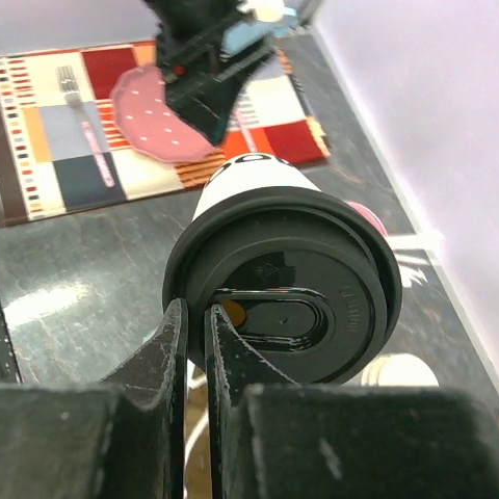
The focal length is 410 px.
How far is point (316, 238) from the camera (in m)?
0.131
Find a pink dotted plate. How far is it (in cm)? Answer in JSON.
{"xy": [155, 132], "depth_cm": 66.8}
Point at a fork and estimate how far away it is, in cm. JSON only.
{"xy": [70, 88], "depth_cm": 66.1}
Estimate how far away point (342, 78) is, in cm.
83.2
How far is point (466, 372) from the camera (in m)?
0.691
